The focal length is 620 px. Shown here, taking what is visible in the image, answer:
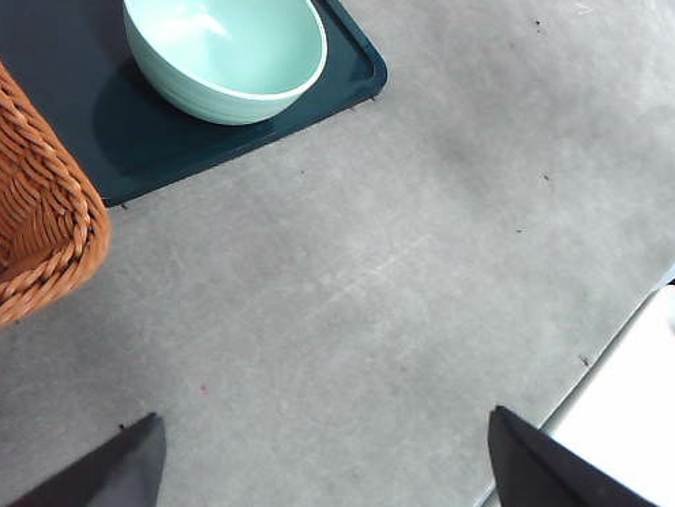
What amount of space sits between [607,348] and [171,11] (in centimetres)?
38.8

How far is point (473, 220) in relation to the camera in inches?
18.23

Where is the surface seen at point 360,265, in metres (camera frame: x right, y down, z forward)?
(0.015, 0.008, 0.397)

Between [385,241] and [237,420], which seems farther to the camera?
[385,241]

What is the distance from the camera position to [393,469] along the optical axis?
1.127 feet

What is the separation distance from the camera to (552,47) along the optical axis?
62.3 cm

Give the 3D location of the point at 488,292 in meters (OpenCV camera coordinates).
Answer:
(0.107, 0.028, 0.437)

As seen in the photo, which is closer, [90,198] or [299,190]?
[90,198]

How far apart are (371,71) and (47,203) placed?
11.18 inches

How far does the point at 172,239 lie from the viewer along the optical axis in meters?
0.348

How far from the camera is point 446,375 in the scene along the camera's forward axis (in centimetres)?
38.8

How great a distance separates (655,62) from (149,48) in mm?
597

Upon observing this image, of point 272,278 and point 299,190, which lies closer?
point 272,278

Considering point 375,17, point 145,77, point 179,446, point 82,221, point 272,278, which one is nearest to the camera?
point 82,221

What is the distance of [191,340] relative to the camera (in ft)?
1.070

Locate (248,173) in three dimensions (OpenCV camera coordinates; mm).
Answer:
(-56, -50, 393)

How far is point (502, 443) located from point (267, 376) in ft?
0.775

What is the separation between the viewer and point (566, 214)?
51.4 centimetres

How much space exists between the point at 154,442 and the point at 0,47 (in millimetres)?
321

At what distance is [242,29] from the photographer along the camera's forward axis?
16.56 inches

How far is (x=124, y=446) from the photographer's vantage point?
4.07 inches

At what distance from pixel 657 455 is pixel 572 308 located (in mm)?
117

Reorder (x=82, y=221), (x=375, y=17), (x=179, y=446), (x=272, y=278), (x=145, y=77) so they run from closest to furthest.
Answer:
(x=82, y=221)
(x=179, y=446)
(x=272, y=278)
(x=145, y=77)
(x=375, y=17)
